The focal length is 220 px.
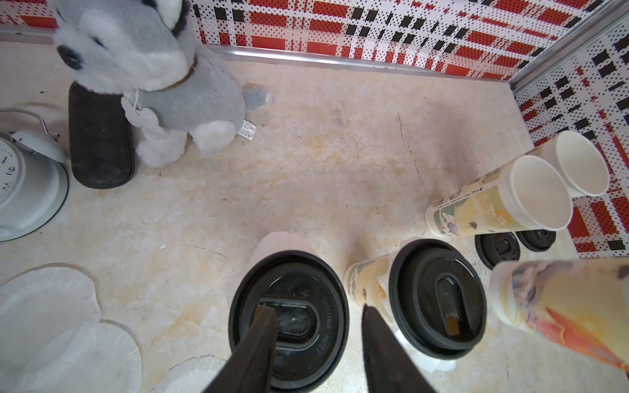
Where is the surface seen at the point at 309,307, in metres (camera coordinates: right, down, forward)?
(-0.006, 0.074, 0.155)

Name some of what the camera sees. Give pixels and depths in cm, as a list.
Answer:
- lidded cup (306, 272): 16.0 cm

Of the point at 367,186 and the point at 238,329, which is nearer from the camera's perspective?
the point at 238,329

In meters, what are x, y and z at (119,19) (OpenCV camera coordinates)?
(-0.158, -0.130, 0.176)

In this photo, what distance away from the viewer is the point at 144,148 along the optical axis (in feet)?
0.994

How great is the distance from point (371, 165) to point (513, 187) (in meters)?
0.212

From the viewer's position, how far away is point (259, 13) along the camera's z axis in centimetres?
41.4

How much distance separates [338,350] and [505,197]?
25.3cm

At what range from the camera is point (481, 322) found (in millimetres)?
177

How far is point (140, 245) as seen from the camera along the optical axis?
30.1cm

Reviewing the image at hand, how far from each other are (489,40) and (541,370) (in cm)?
63.9

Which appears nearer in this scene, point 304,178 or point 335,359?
point 335,359

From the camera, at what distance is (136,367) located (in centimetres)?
26.3

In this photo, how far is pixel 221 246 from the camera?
0.324 meters

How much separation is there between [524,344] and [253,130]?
1.938 feet

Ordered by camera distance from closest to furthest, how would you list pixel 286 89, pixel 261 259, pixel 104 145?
pixel 261 259 → pixel 104 145 → pixel 286 89

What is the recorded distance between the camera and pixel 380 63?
0.517 m

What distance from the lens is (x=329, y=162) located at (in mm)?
402
